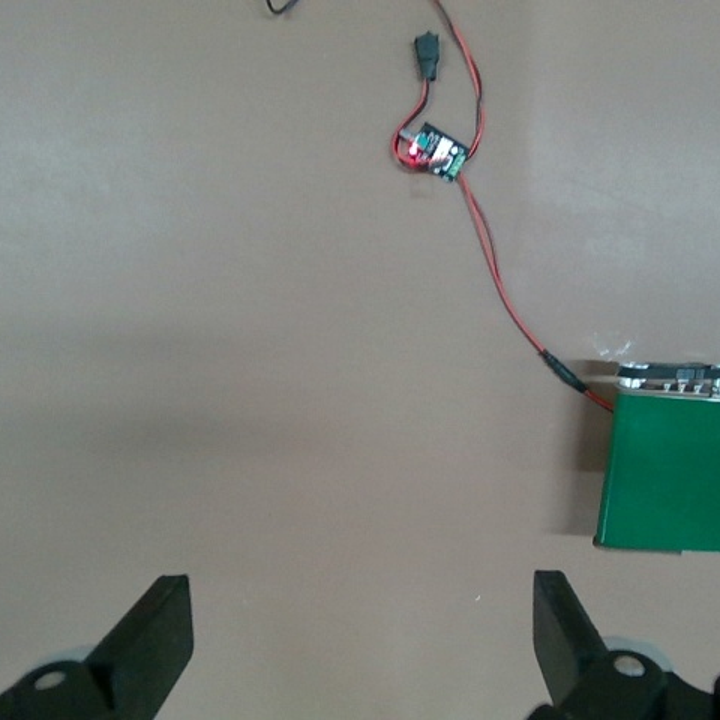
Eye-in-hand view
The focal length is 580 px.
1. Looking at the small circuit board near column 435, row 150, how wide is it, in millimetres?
Best guess: 35 millimetres.
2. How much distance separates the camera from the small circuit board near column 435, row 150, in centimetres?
Looks like 53.1 centimetres.
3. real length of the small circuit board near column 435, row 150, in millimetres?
It's 50 millimetres long.
